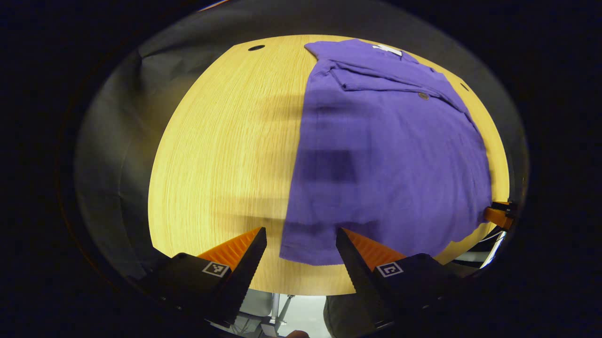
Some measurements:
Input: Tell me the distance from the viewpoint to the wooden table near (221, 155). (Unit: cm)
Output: Approximately 20.1 cm
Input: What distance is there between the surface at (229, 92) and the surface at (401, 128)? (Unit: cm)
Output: Approximately 31.8 cm
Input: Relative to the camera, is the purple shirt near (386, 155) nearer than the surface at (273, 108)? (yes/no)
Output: Yes
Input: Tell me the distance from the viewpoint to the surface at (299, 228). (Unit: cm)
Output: Approximately 16.5 cm
